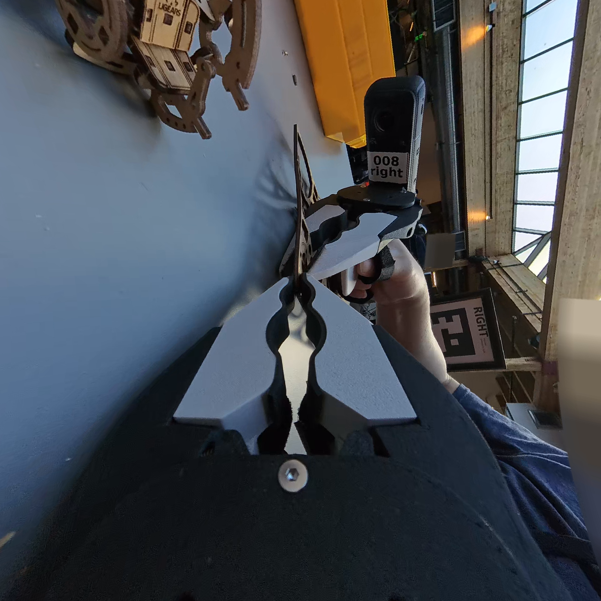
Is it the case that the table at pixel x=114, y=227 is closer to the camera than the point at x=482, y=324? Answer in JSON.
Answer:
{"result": true}
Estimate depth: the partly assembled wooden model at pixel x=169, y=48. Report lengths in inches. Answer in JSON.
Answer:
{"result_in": 3.5}
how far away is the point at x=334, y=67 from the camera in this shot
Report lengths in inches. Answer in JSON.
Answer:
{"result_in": 12.8}
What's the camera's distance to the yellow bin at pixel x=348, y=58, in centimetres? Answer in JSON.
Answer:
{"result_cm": 31.7}
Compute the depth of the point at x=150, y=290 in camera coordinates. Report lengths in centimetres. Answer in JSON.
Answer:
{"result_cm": 8.6}
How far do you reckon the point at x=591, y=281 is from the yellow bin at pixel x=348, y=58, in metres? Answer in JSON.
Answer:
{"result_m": 5.363}
